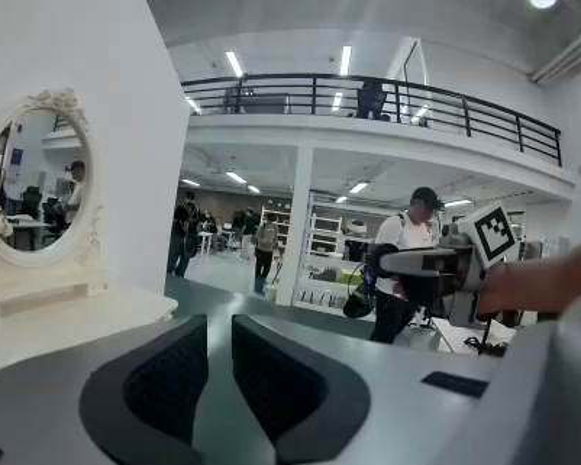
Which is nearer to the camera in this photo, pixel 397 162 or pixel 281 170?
pixel 397 162

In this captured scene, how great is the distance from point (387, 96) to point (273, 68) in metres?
2.570

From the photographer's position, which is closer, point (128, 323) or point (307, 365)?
point (307, 365)

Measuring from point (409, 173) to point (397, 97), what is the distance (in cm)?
138.2

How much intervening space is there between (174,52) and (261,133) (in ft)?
10.891

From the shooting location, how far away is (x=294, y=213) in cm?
327.1

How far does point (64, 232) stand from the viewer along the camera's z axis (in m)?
0.603

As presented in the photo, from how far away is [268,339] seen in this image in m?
0.084

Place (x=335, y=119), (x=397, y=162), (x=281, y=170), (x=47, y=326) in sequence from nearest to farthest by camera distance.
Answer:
(x=47, y=326) < (x=335, y=119) < (x=397, y=162) < (x=281, y=170)

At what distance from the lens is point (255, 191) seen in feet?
16.465

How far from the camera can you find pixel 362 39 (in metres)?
3.629

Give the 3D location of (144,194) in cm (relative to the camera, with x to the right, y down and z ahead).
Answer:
(-85.0, -21.6, 107.7)

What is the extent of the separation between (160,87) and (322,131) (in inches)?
103.89

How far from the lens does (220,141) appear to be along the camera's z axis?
3267 millimetres

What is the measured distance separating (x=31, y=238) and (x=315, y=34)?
5290 millimetres

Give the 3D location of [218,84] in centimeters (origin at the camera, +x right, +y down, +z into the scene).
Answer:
(-120.4, -277.4, 338.3)

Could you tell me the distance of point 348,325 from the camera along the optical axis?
315.3cm

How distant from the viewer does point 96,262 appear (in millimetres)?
764

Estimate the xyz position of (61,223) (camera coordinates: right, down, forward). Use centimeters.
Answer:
(-92.3, -1.2, 58.2)

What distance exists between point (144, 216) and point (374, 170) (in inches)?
165.54

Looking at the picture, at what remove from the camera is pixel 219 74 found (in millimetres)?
4326

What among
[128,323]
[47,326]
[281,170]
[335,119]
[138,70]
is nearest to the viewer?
[47,326]

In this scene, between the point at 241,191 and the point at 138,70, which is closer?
the point at 138,70
